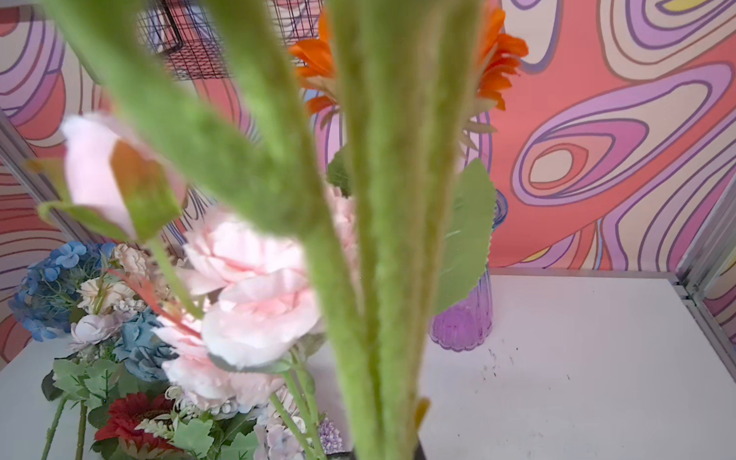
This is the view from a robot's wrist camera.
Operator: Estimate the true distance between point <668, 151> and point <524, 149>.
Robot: About 19.6 cm apart.
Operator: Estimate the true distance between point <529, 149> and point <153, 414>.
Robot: About 58.0 cm apart.
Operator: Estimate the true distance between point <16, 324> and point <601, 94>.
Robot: About 106.2 cm apart.
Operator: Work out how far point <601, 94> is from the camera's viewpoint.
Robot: I'd estimate 43.2 cm.
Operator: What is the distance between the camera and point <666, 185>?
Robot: Its depth is about 47.5 cm.
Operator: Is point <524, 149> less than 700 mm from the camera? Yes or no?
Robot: Yes.
